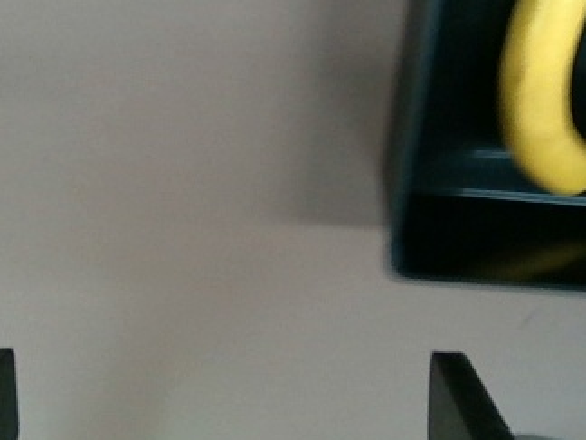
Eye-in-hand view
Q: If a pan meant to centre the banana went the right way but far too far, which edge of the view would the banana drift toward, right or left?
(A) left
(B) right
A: (A) left
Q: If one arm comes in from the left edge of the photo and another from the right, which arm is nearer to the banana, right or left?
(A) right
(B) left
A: (A) right
